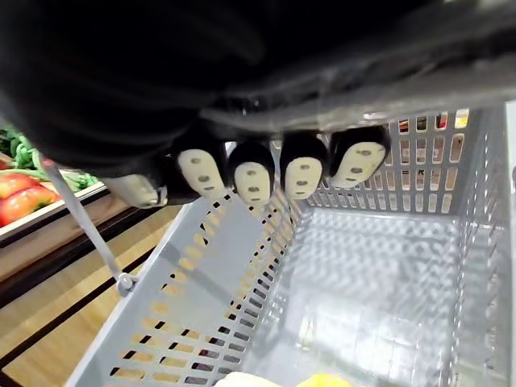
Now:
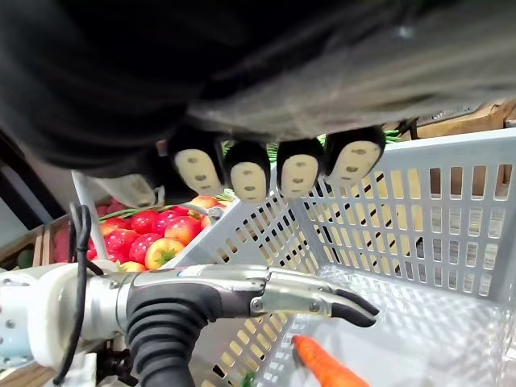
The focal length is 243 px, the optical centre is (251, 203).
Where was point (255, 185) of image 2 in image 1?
moved
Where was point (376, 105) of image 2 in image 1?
moved
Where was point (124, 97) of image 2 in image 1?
on the gripper
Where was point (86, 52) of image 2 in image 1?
on the gripper
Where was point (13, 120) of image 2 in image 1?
on the gripper
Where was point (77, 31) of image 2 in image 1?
on the gripper
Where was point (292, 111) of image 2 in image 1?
moved
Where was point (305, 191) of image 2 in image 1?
moved
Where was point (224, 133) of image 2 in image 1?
on the gripper
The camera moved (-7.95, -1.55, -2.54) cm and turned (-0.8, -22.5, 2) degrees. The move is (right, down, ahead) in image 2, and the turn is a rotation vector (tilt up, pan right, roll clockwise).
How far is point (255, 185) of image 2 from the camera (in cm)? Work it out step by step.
Same point in image 1: it moved, so can't triangulate
Estimated depth ≈ 9.3 cm
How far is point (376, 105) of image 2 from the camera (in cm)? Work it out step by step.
Same point in image 1: it moved, so can't triangulate
Estimated depth ≈ 5.9 cm
